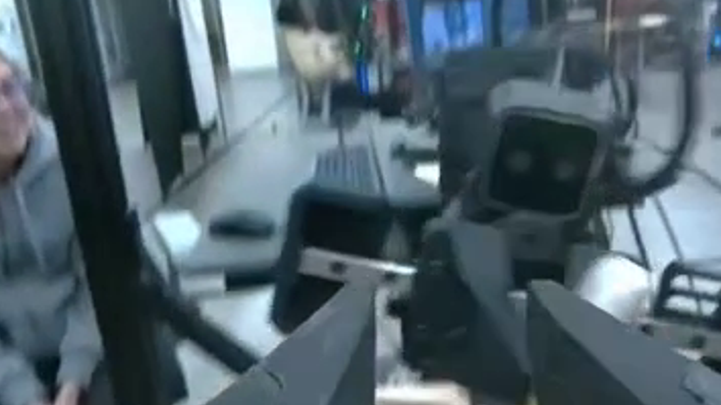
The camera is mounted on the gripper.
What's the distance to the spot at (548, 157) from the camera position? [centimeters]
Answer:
25.8 cm.
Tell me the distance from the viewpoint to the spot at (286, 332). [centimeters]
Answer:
26.3 cm.
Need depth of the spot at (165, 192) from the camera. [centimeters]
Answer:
383.8 cm.
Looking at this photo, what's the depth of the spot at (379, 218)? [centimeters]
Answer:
26.0 cm.
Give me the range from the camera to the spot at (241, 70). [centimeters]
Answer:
494.6 cm.
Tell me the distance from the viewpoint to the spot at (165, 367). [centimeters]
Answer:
58.2 cm.
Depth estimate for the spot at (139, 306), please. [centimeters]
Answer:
55.2 cm.
